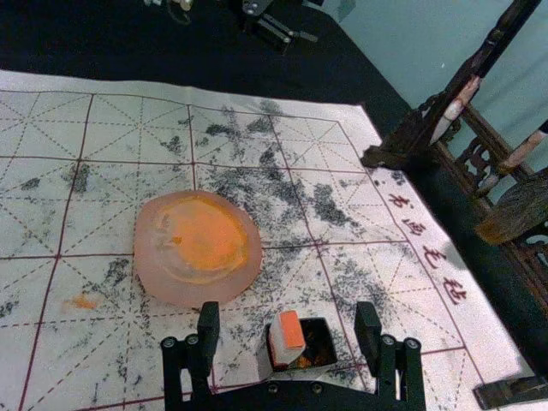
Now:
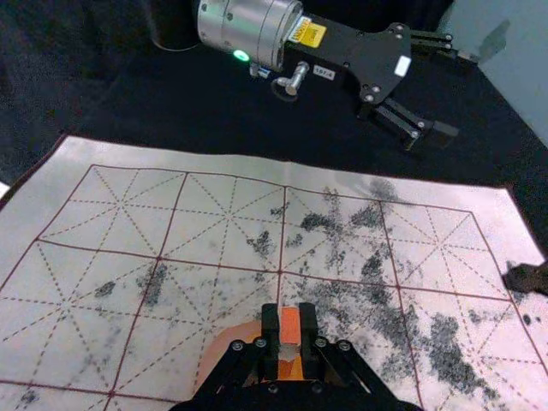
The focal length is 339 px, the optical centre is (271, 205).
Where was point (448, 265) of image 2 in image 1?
[323, 153]
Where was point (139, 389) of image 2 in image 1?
[83, 250]
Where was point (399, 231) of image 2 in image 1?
[285, 134]
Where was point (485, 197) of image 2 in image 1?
[347, 111]
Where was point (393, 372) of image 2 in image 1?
[289, 218]
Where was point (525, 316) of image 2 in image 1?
[375, 181]
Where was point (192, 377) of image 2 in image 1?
[130, 237]
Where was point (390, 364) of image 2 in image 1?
[287, 214]
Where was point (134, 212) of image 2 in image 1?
[44, 126]
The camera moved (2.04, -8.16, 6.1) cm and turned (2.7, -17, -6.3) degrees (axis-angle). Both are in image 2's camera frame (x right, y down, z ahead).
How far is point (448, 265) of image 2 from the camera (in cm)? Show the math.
Same point in image 1: (323, 153)
Lens distortion: small
With the camera's turn undone = (323, 153) rotated by (-2.7, 17, 6.3) degrees = (439, 177)
Parallax in y = 177 - 265 = -88 px
Pixels from centre = 177 - 205 = -28 px
Depth = (focal length * move down - pixels from centre * move ahead) / parallax = (339 * (-8.16) - (-28) * 6.1) / (-88) = (-2766.24 - (-170.8)) / (-88) = -2595.44 / (-88) = 29.5 cm
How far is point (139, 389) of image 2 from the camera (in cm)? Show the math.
Same point in image 1: (83, 250)
Lens distortion: small
With the camera's turn undone = (83, 250) rotated by (-2.7, 17, 6.3) degrees = (194, 247)
Parallax in y = 247 - 389 = -142 px
Pixels from centre = 247 - 205 = 42 px
Depth = (focal length * move down - pixels from centre * move ahead) / parallax = (339 * (-8.16) - 42 * 6.1) / (-142) = (-2766.24 - 256.2) / (-142) = -3022.44 / (-142) = 21.3 cm
